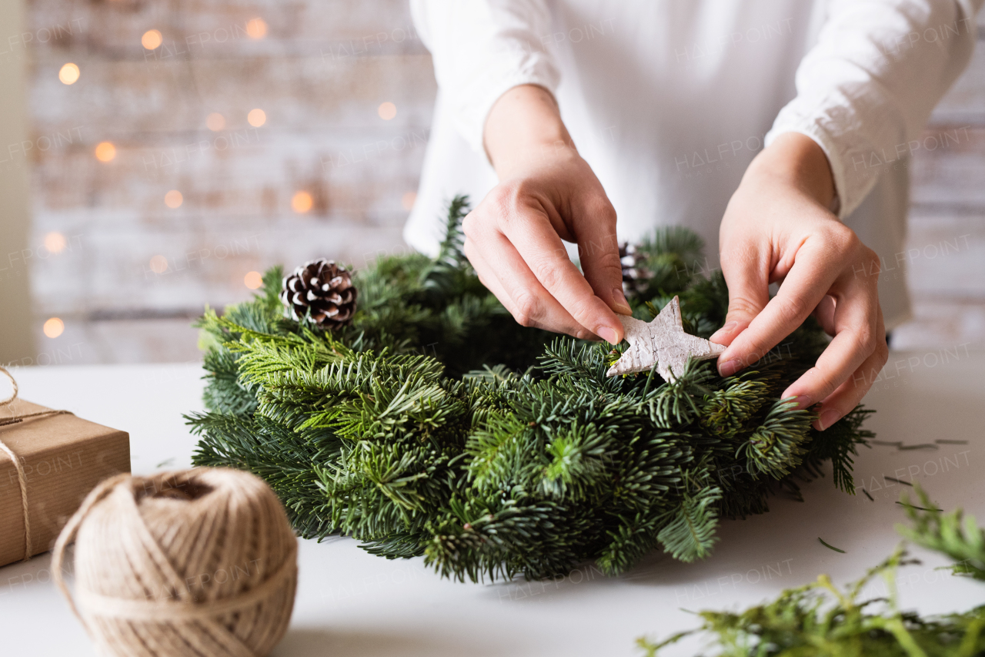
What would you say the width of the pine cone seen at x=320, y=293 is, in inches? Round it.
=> 2
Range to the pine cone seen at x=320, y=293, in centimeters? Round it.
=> 60
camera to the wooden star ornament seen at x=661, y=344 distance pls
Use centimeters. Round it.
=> 50
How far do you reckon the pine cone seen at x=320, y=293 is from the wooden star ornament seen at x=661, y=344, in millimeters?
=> 224
